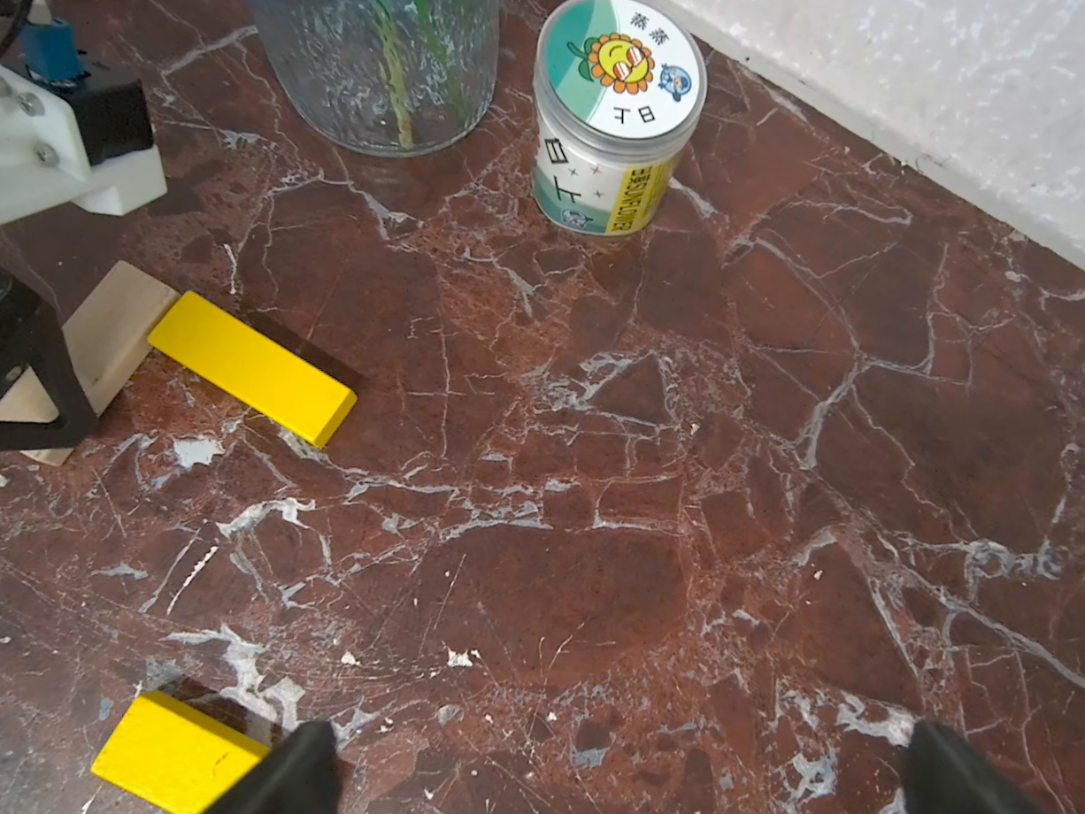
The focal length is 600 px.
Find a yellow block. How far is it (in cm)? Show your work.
Pixel: (203, 338)
Opposite edges: (166, 315), (341, 422)
Size in pixels = √((341 - 166)² + (422 - 315)²) = 205 px
True size ≈ 9.5 cm
Depth = focal length · true size / size in pixels = 600 · 9.5 / 205 = 27.8 cm
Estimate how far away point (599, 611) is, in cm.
30.8
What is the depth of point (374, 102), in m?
0.30
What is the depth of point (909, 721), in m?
0.33
